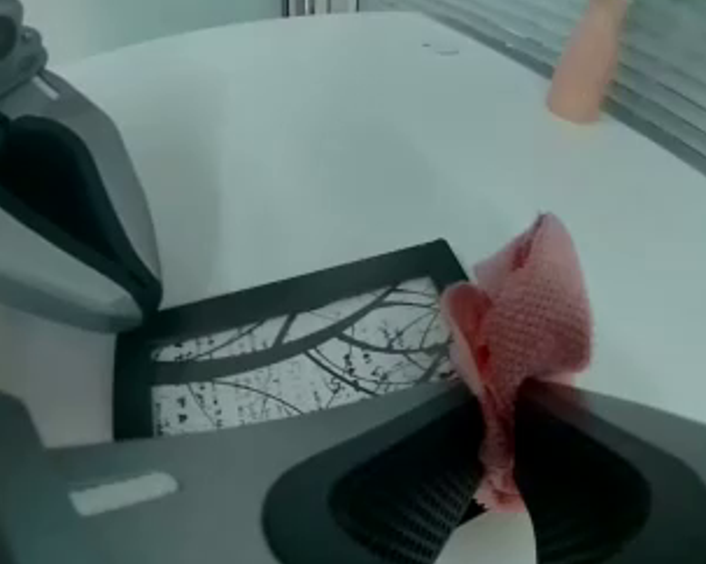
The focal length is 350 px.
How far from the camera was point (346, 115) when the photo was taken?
0.28m

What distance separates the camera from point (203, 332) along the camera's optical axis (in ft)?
0.51

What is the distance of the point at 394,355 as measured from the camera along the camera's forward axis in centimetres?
14.3

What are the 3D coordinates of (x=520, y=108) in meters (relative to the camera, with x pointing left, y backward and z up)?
(-0.151, -0.281, 0.166)

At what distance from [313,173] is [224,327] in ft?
0.38

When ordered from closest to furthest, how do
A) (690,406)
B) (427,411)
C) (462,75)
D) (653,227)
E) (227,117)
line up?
(427,411) < (690,406) < (653,227) < (227,117) < (462,75)

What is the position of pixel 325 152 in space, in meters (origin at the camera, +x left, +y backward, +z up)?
(0.023, -0.244, 0.088)

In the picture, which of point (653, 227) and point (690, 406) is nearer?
point (690, 406)

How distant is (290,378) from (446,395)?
0.07 meters

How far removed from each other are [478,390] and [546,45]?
45.0 centimetres

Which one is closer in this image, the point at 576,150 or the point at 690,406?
the point at 690,406

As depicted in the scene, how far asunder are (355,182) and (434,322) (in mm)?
113

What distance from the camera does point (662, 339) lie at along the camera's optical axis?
0.13 meters

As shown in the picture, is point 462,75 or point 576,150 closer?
point 576,150

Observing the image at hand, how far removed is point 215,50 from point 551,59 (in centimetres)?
42.2

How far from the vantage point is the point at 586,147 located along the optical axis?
0.24 metres

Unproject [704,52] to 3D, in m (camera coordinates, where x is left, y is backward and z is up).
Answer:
(-0.307, -0.166, 0.208)

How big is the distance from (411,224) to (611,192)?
0.506 ft

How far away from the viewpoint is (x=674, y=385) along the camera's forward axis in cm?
11.9

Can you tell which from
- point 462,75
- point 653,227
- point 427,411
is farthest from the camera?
point 462,75

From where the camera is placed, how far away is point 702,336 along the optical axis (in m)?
0.13

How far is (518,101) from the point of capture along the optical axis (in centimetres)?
28.8

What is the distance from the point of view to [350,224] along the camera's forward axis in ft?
0.66
